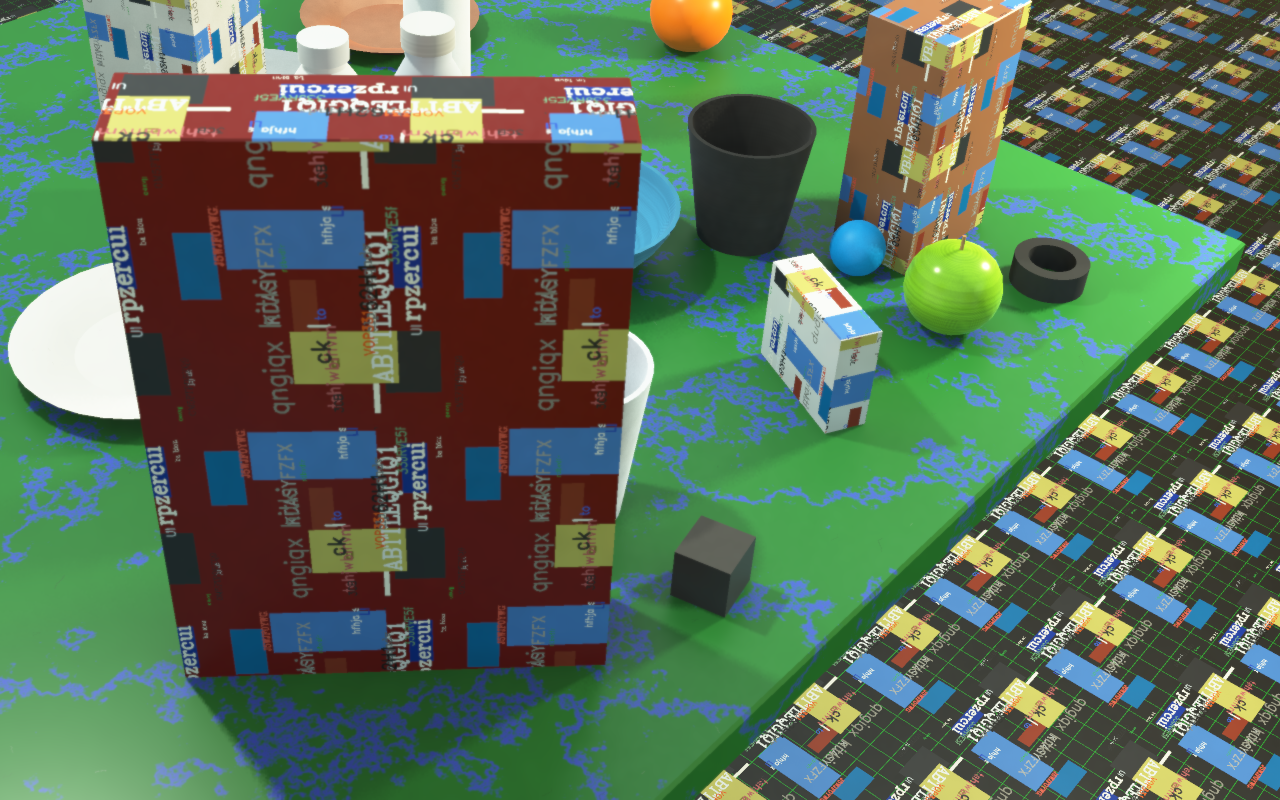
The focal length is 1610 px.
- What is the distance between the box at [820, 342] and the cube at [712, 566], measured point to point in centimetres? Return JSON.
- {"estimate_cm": 17.8}
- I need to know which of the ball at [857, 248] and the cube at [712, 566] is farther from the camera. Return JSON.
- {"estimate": "ball"}
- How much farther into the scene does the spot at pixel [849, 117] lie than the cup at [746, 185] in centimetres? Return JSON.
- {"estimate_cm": 20.5}
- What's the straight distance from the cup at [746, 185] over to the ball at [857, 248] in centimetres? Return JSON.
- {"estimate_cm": 8.4}
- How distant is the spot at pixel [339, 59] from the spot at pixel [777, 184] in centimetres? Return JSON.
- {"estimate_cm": 29.2}
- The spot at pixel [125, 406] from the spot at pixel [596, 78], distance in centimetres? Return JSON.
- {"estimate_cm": 40.2}
